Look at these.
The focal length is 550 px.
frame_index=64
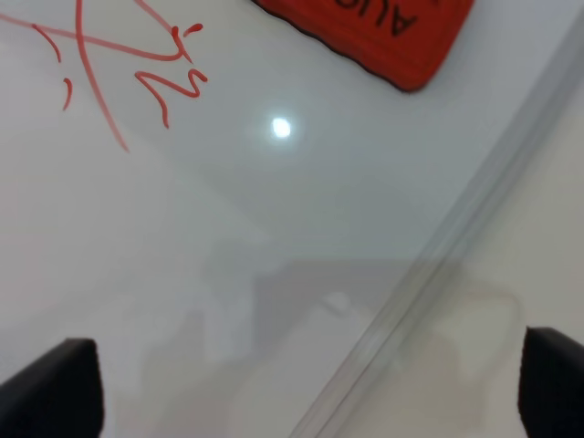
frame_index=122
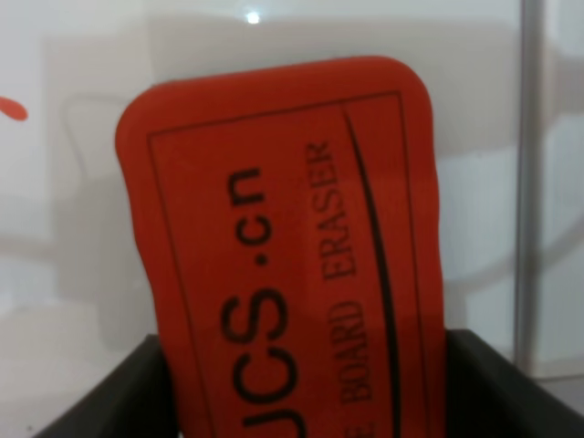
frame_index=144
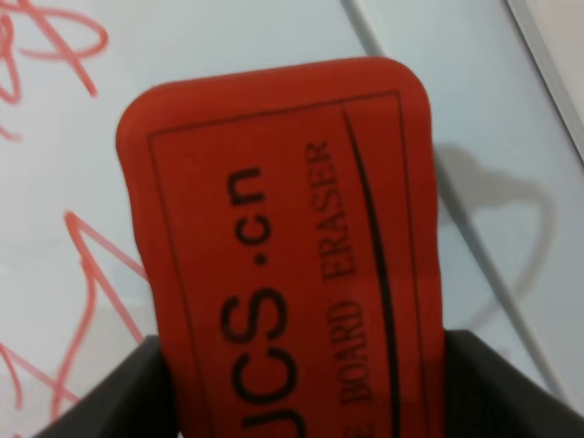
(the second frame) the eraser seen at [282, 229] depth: 11.0 centimetres
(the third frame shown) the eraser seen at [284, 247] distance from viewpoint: 11.2 centimetres
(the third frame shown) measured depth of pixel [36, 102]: 16.8 centimetres
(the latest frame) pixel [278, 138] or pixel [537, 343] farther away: pixel [537, 343]
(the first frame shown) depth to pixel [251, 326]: 27.8 centimetres
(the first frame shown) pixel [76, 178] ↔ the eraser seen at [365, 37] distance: 15.2 centimetres
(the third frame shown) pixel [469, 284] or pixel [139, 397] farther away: pixel [469, 284]
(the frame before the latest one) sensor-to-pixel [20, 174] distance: 12.2 centimetres
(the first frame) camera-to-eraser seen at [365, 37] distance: 25.6 centimetres
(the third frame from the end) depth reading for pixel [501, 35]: 27.4 centimetres
